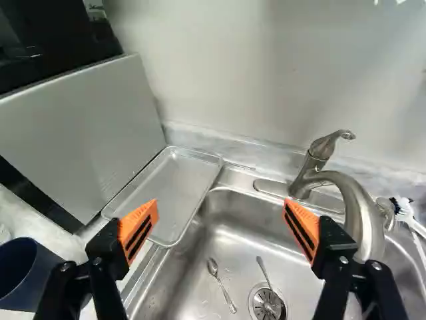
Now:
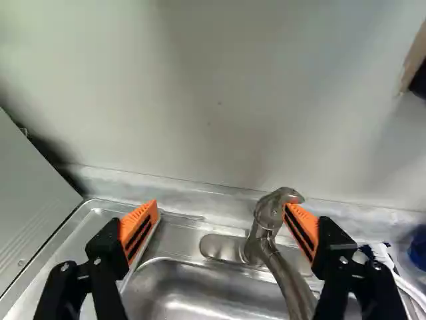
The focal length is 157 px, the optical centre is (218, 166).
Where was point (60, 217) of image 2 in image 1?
[154, 152]
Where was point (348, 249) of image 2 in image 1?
on the gripper
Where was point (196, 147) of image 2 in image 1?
[265, 106]
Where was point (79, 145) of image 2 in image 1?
[173, 102]
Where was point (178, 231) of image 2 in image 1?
[236, 174]
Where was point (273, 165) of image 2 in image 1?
[323, 125]
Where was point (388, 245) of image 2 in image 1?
[411, 200]
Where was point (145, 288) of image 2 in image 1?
[210, 208]
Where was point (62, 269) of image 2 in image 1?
on the gripper
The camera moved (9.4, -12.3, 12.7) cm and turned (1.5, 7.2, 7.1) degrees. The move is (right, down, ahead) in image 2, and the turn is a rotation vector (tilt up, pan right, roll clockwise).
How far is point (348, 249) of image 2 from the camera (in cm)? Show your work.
In image 1: it moves with the camera, so can't triangulate
Depth ≈ 10.4 cm
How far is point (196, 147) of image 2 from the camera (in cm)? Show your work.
In image 1: (265, 106)
Lens distortion: small
Corrected for the turn = (265, 106) rotated by (-1.5, -7.2, -7.1) degrees = (237, 108)
Parallax in x = 237 − 196 = 41 px
Pixels from centre = 237 − 218 = 19 px
Depth = (focal length × move right − pixels from centre × move ahead) / parallax = (157 × 9.4 − 19 × 12.7) / 41 = (1475.8 − 241.3) / 41 = 1234.5 / 41 = 30.1 cm
